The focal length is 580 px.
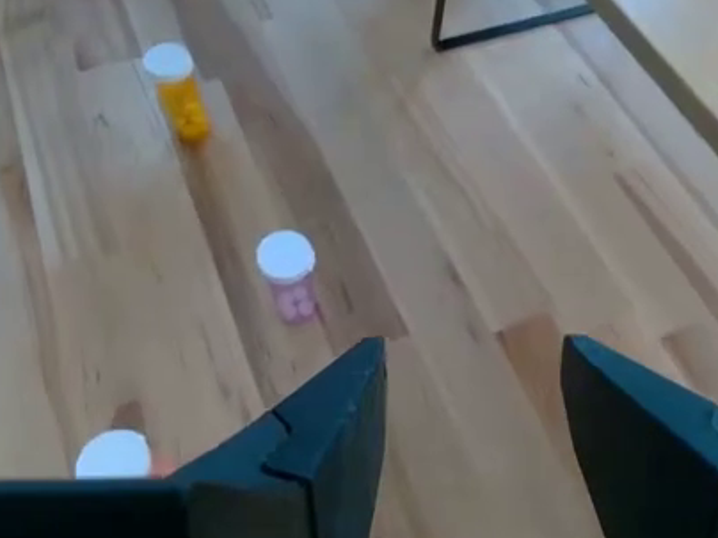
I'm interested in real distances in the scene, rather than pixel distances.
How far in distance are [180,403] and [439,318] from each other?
14.8 cm

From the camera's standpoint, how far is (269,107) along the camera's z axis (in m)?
0.410

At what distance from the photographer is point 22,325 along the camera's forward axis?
1.099 feet

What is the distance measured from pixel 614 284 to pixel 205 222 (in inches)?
10.12

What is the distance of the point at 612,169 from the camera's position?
15.26 inches

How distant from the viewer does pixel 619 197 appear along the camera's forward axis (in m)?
0.377

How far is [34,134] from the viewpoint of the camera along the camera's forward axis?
397 mm

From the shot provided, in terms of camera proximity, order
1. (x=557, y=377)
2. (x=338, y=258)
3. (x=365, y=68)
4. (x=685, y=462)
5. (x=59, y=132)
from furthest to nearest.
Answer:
(x=365, y=68)
(x=59, y=132)
(x=338, y=258)
(x=557, y=377)
(x=685, y=462)

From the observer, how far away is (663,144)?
1.311ft

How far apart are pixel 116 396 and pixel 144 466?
0.270ft

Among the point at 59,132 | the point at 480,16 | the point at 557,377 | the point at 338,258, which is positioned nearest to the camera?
the point at 557,377

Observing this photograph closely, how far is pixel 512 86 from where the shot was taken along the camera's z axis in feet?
1.390

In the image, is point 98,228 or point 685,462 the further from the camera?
point 98,228

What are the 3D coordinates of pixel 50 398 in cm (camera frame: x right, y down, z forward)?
(-15.7, 6.7, 31.6)

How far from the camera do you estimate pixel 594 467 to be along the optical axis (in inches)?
3.40

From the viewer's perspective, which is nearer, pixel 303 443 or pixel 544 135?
pixel 303 443

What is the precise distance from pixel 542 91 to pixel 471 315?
19.8 cm

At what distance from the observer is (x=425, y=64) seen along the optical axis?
1.420 feet

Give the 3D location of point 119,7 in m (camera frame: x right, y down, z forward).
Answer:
(-0.179, -0.199, 0.456)

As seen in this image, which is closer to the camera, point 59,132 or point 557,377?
point 557,377

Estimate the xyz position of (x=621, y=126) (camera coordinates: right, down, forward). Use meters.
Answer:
(0.196, -0.106, 0.406)

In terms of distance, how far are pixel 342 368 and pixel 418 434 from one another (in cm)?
22.9

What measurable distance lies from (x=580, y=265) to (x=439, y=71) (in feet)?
0.604
